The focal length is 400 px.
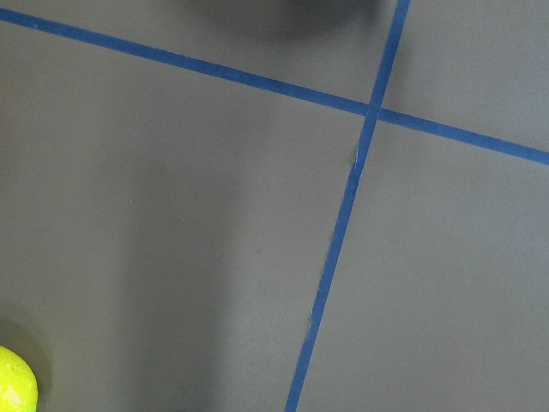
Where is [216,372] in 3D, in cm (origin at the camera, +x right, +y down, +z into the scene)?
(-5.2, 14.7, 34.8)

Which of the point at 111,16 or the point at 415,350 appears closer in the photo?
the point at 111,16

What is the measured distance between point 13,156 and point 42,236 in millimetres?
71

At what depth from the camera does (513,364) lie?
1.140 ft

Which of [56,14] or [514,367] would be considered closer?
[56,14]

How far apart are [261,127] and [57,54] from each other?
0.179m

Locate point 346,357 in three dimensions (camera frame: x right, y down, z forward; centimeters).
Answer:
(6.2, 13.4, 34.7)

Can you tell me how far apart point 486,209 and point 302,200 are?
0.157 meters

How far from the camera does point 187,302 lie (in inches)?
13.49

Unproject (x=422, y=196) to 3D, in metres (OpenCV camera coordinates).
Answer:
(0.124, -0.007, 0.336)

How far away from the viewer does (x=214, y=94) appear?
1.080 ft

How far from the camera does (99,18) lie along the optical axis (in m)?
0.325

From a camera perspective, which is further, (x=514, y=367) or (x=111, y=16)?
(x=514, y=367)

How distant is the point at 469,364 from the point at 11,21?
0.485m

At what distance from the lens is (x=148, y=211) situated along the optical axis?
0.337 m

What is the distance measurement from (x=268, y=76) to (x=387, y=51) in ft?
0.330

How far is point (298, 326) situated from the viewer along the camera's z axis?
1.130ft

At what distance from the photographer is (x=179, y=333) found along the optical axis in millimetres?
345

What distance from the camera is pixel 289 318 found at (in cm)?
34.4

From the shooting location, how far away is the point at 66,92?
1.079ft

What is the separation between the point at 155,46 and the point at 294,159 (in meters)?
0.147
